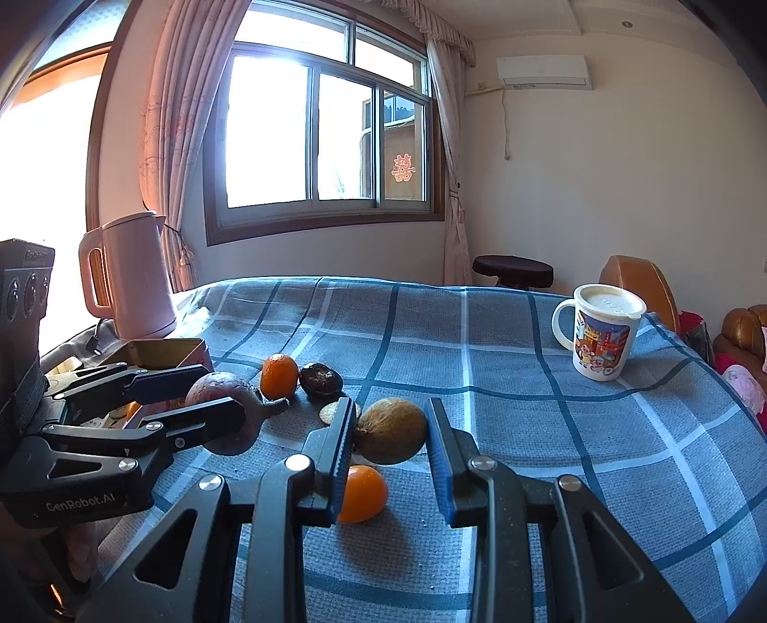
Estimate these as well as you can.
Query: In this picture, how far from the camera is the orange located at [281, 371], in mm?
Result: I'd say 261 millimeters.
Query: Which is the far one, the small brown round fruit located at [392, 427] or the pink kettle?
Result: My answer is the pink kettle.
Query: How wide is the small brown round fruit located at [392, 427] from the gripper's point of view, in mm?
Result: That'd be about 25 millimeters.
